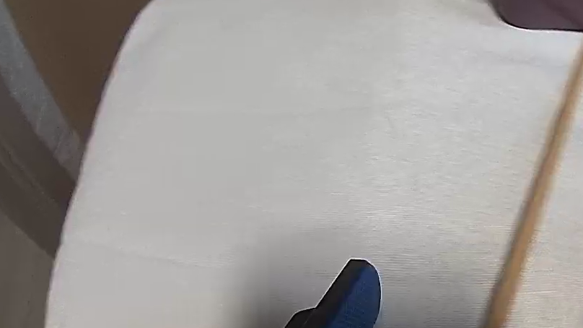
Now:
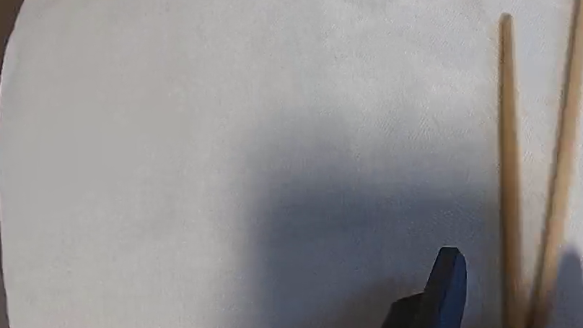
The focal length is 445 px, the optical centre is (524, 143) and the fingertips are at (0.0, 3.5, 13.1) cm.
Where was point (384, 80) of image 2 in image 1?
[580, 170]
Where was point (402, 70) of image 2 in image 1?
out of view
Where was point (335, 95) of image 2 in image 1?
[534, 171]
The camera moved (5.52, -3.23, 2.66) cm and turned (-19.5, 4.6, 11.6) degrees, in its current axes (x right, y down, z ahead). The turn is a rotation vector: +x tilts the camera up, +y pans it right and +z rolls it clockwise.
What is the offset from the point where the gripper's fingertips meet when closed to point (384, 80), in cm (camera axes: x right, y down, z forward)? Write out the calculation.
Same point in image 1: (580, 170)
Lens distortion: small
Without the rotation = (580, 170) rotated by (19.5, -4.6, -11.6) degrees = (534, 8)
Parallax in x = 534 - 384 = 150 px
Pixels from centre = 534 - 524 = 10 px
Depth = (focal length × move right - pixels from centre × move ahead) / parallax = (445 × 5.52 - 10 × 2.66) / 150 = (2456.4 - 26.6) / 150 = 2429.8 / 150 = 16.2 cm
Right of the camera ≈ -5.3 cm
Down from the camera ≈ -2.4 cm
Offset = (right, down, depth) - fingertips = (-5.3, -2.4, 16.2) - (0.0, 3.5, 13.1) = (-5.3, -5.9, 3.1) cm
Between the fingers? no
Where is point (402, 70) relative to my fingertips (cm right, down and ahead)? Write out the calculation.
Same point in image 1: out of view, so can't triangulate
Depth ≈ 15.8 cm
Right of the camera ≈ -4.5 cm
Down from the camera ≈ -2.7 cm
Offset = (right, down, depth) - fingertips = (-4.5, -2.7, 15.8) - (0.0, 3.5, 13.1) = (-4.5, -6.2, 2.7) cm
Between the fingers? no
